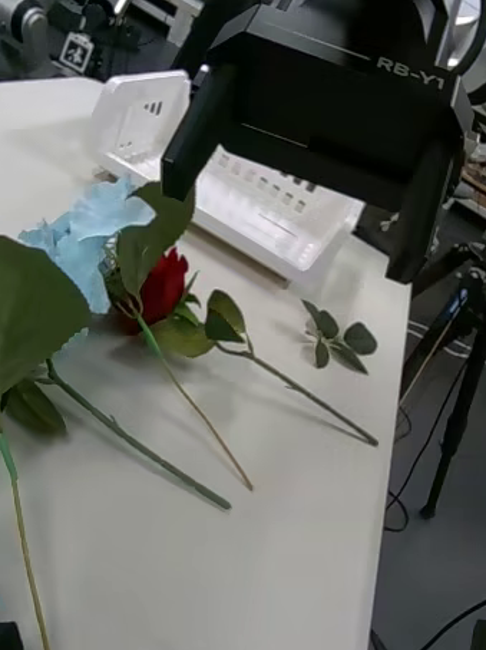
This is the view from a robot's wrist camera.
The estimated depth of point (37, 325) from the camera is 0.341 m.
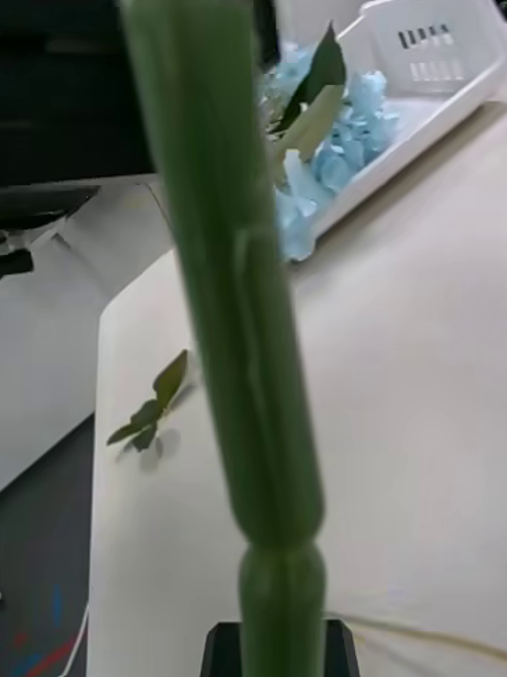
The estimated depth of point (165, 326) from the camera is 0.722 m.
